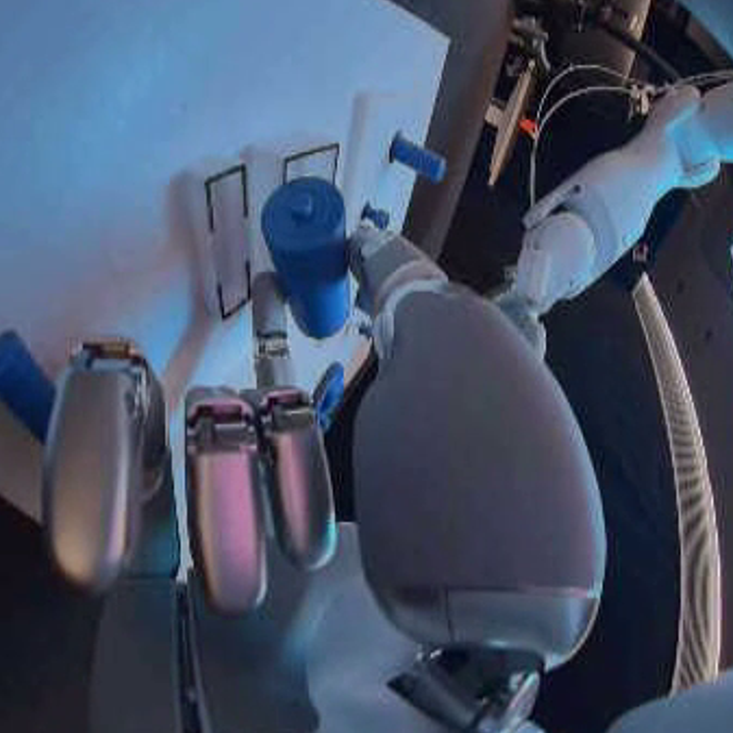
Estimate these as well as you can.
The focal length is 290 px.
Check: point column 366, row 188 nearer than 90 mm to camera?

No.

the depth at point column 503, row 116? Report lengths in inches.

48.3 in.

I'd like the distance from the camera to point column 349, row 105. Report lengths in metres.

0.143 m.

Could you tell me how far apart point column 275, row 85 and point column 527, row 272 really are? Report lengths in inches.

13.7 in.

